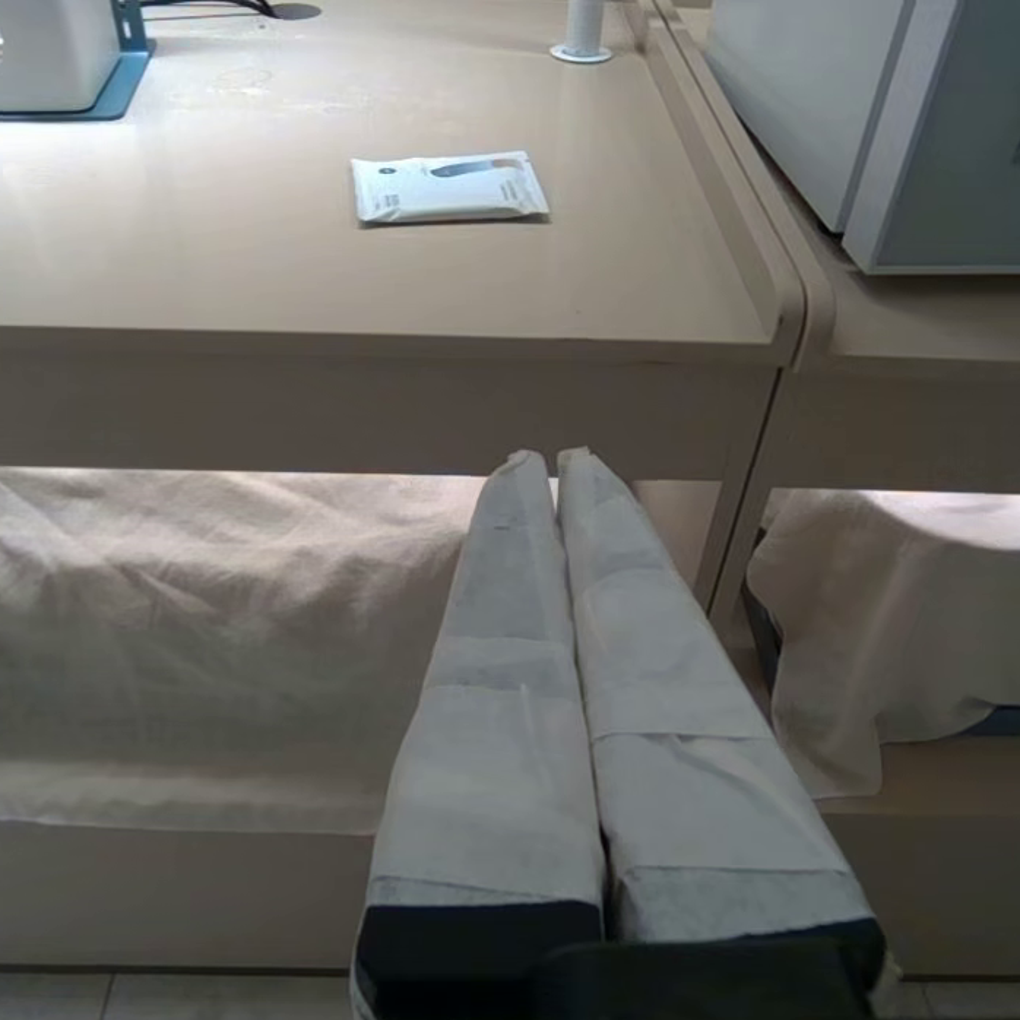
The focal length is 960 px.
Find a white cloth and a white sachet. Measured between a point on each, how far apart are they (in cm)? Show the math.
White cloth: pixel (123, 645), depth ≈ 85.2 cm
White sachet: pixel (421, 187), depth ≈ 64.5 cm
Gap in the image plane ≈ 43.2 cm
Depth gap = 85.2 - 64.5 = 20.7 cm
Distance = √(gap in the image plane² + depth gap²) = √(43.2² + 20.7²) = 47.9 cm
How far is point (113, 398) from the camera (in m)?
0.544
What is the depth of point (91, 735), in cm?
88.6
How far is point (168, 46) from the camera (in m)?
0.875
